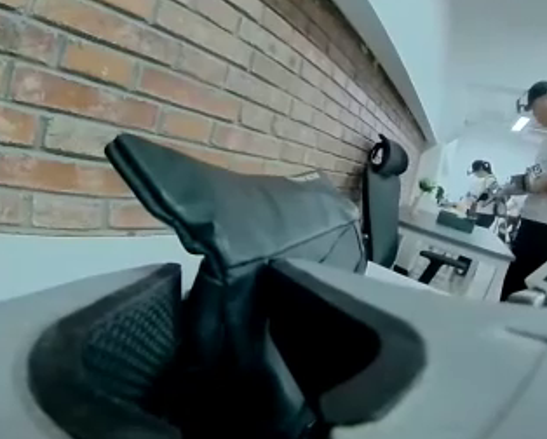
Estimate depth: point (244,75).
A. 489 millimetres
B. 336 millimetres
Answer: A
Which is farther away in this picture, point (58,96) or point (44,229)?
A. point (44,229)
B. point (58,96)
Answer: A
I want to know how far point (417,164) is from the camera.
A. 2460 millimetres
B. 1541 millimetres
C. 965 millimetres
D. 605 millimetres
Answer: A
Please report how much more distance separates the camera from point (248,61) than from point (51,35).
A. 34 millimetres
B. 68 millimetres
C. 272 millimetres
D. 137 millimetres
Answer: C
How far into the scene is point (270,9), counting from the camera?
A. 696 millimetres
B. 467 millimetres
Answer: B
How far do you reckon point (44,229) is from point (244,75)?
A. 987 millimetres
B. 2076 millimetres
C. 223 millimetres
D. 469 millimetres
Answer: D
